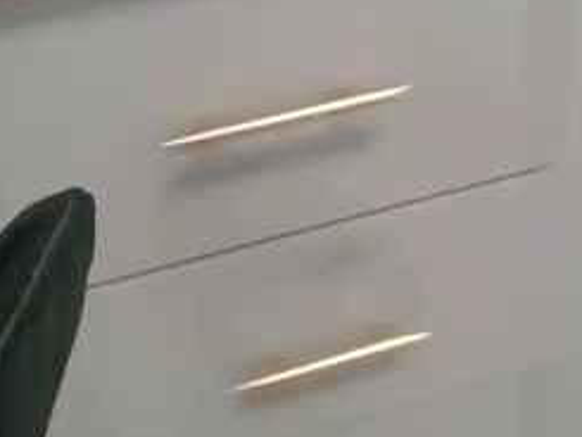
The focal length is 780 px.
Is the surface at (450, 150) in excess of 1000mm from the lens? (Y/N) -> N
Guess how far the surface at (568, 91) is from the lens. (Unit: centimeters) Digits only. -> 63.2
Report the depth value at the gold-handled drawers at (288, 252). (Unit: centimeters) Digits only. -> 64.0
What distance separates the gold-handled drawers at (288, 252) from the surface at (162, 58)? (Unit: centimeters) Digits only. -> 19.7
